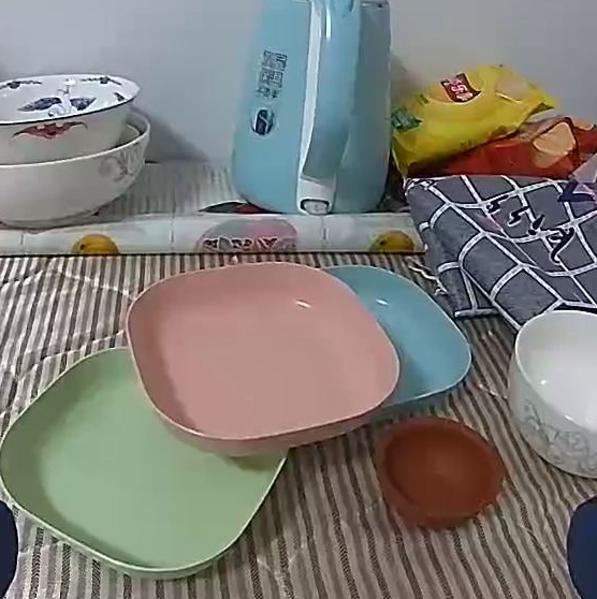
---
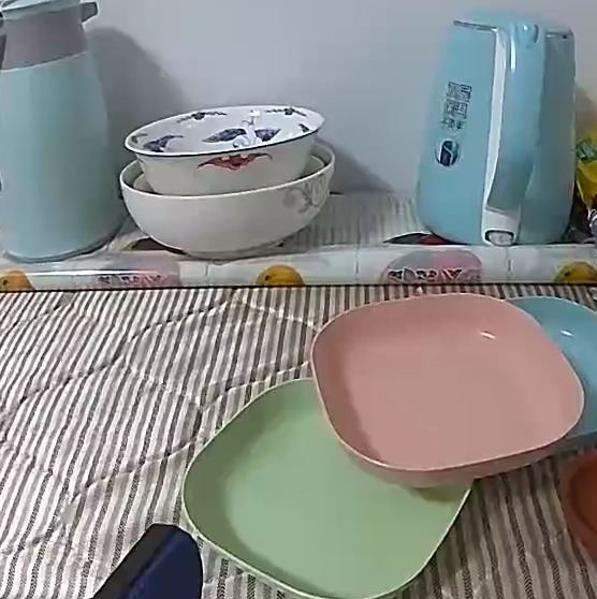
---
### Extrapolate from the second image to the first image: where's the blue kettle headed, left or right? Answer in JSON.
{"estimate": "left"}

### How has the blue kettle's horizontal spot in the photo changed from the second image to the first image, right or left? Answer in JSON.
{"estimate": "left"}

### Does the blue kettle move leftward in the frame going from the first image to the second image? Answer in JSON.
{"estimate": "no"}

